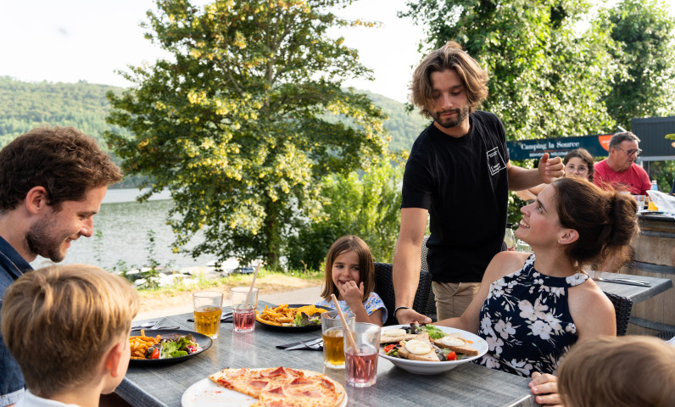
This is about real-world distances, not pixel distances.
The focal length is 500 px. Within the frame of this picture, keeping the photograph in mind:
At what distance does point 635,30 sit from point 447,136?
61.5ft

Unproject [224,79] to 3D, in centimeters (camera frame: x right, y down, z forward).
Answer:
(-233, -256, 1035)

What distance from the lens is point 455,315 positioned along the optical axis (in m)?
2.55

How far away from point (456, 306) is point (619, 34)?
1913 cm

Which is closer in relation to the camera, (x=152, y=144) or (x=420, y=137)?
(x=420, y=137)

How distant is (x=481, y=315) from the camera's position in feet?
6.84

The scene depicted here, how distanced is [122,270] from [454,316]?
25.5 ft

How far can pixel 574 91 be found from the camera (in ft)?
39.8

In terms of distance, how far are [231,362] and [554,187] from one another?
1427 mm

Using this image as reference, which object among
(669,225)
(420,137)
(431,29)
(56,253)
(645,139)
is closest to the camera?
(56,253)

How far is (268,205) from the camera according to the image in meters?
10.9

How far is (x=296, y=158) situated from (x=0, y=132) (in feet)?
66.7

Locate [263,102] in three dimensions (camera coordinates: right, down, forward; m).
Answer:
(-1.50, -2.05, 10.17)

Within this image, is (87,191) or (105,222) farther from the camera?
(105,222)

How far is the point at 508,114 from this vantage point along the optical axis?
10781 millimetres

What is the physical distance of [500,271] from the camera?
216 cm

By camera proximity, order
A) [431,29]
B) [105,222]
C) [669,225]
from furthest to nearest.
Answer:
[105,222] → [431,29] → [669,225]

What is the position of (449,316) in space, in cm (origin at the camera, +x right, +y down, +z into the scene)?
(58, 58, 258)

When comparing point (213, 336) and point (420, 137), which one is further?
point (420, 137)

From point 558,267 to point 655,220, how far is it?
2661 millimetres

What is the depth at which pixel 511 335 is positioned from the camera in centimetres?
195

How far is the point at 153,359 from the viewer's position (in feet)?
5.43

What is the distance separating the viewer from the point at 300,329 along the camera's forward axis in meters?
2.13
